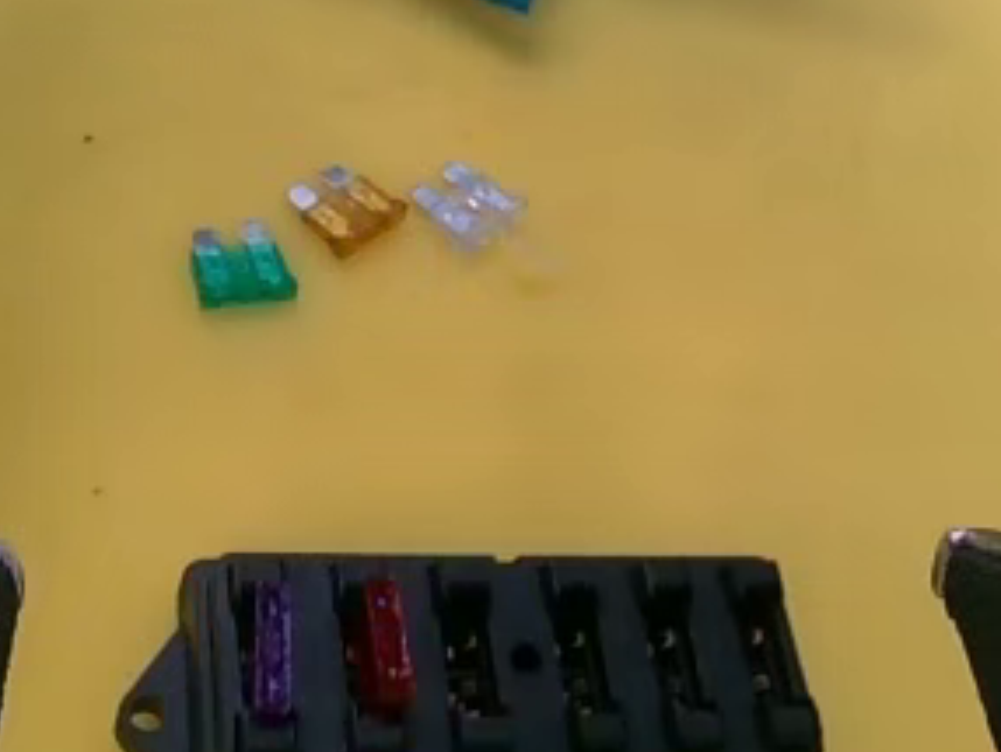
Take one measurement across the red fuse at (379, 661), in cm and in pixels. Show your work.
Actual span ≈ 2.0 cm
Opposite edges: (365, 580), (389, 715)
Span in pixels = √((389 - 365)² + (715 - 580)²) = 137 px
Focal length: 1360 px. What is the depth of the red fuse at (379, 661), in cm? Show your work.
Distance from the camera = focal length · actual span / span in pixels = 1360 · 2.0 / 137 = 19.9 cm
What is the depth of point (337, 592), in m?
0.19
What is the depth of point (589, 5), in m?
0.30
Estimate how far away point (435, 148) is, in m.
0.27
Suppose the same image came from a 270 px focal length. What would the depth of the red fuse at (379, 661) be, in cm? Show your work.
Distance from the camera = focal length · actual span / span in pixels = 270 · 2.0 / 137 = 3.9 cm
